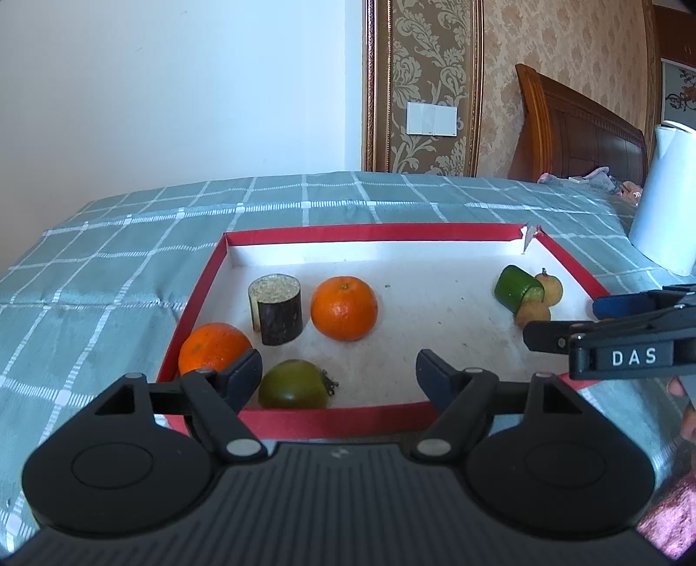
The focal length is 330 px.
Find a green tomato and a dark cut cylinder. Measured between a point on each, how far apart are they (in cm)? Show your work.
Green tomato: at (293, 385), depth ≈ 14.5 cm
Dark cut cylinder: at (276, 308), depth ≈ 19.2 cm
Gap across the image ≈ 3.6 cm
Depth gap = 19.2 − 14.5 = 4.7 cm
Distance = √(gap across the image² + depth gap²) = √(3.6² + 4.7²) = 5.9 cm
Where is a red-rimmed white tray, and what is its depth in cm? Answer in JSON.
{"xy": [370, 231], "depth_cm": 29.4}
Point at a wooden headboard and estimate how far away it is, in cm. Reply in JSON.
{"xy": [573, 135], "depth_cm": 97.5}
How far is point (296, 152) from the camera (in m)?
0.791
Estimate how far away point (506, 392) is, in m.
0.083
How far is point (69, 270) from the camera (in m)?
0.286
